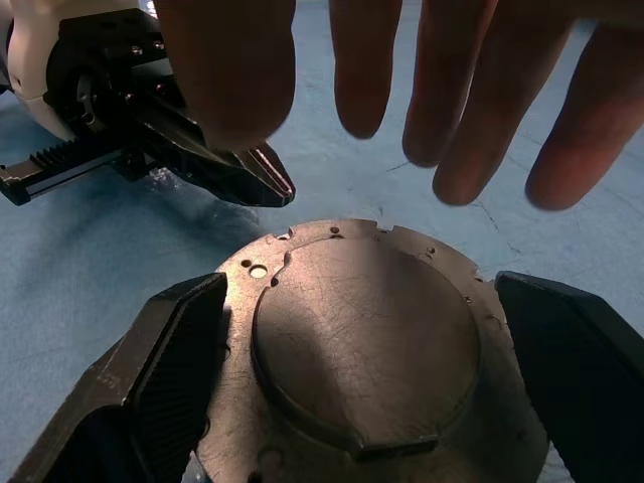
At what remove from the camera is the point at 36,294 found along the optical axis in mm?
147

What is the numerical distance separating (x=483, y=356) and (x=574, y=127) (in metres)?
0.055

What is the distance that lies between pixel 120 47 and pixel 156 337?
11.9 cm

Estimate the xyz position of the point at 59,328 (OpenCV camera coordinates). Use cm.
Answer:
(-9.0, 3.0, 13.7)

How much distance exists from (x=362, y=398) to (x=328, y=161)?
0.523ft

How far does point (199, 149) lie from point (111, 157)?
0.045 m

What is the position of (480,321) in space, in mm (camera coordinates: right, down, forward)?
(44, 21, 108)

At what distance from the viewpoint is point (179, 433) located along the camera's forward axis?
7.0 centimetres

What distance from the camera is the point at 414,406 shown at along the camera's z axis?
80mm

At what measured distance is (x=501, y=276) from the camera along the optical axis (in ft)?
0.326

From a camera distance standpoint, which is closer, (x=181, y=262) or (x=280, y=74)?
(x=280, y=74)

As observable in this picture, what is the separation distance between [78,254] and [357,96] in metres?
0.128

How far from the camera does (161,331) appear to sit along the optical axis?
6.9 cm

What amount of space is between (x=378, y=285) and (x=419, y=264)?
0.048 ft

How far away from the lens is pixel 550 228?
193 mm

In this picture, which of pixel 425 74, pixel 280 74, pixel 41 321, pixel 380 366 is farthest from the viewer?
pixel 41 321

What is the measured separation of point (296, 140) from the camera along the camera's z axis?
234 millimetres

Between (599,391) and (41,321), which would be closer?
(599,391)

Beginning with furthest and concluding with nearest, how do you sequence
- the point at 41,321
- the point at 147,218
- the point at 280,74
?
1. the point at 147,218
2. the point at 41,321
3. the point at 280,74

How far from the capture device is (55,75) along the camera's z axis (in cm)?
14.8

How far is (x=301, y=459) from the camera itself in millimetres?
75

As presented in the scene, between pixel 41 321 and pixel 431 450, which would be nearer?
pixel 431 450

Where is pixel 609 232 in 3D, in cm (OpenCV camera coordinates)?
(14.5, -0.5, 19.5)
